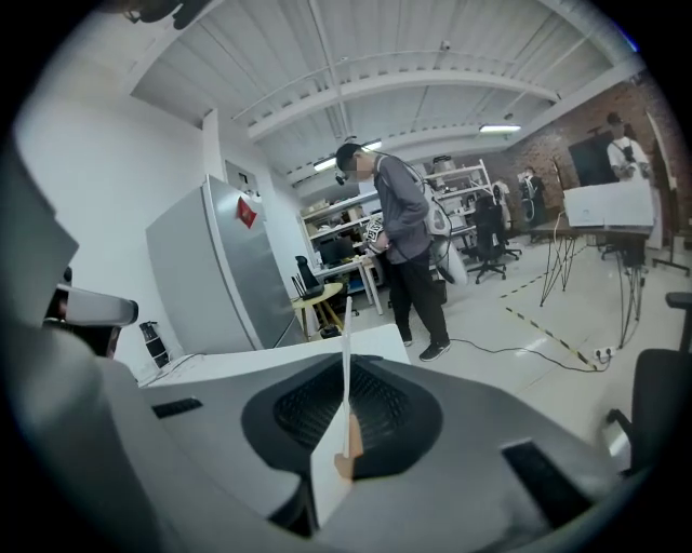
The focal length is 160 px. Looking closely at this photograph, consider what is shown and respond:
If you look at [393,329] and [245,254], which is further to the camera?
[245,254]

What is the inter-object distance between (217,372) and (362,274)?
7.624 feet

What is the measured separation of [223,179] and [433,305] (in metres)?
1.952

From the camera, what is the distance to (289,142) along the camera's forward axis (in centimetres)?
217.7

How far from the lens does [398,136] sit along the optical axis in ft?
8.917

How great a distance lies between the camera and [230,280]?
57.2 cm

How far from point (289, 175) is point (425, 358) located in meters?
4.022

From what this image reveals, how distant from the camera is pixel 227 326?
60.5cm

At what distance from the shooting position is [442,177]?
2.774 metres

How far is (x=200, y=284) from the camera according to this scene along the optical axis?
580mm

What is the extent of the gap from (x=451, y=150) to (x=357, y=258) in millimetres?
3483

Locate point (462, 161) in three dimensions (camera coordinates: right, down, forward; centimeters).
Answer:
(293.8, -289.3, 316.6)

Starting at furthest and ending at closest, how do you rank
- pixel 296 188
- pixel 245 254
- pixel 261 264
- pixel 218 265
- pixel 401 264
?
pixel 296 188 → pixel 401 264 → pixel 261 264 → pixel 245 254 → pixel 218 265

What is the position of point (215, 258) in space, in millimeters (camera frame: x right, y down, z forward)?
(-536, -66, 564)

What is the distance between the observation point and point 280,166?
109.98 inches

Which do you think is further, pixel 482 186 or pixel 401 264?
pixel 482 186

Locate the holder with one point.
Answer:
[344, 467]

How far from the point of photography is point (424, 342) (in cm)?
138.0

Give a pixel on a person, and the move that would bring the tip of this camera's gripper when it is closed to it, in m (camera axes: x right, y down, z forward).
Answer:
[407,250], offset (0.360, -0.198, 0.816)

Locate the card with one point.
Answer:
(345, 355)
